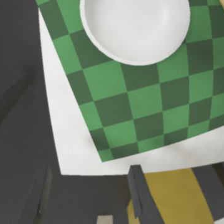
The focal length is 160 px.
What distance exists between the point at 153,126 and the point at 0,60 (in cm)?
101.4

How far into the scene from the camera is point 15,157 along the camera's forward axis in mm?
1255

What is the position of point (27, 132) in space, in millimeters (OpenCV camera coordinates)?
(-642, 161, 1124)

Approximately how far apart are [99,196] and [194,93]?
1.814 meters

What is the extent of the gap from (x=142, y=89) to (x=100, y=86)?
0.044m

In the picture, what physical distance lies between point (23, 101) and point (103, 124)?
3.257ft

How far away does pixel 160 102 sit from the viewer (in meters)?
0.177

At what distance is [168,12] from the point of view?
0.393 ft

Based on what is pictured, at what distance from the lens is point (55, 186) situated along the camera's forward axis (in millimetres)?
1533

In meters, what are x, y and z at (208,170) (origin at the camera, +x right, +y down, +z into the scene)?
(1.203, 0.692, 1.692)

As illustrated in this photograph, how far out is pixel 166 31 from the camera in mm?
128

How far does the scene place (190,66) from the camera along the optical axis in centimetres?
15.7

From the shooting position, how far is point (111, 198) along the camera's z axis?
5.699 feet

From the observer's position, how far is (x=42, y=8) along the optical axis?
113mm

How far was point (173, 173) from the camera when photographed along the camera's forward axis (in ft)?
4.651

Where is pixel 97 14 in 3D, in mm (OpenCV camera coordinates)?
(-9, -79, 116)
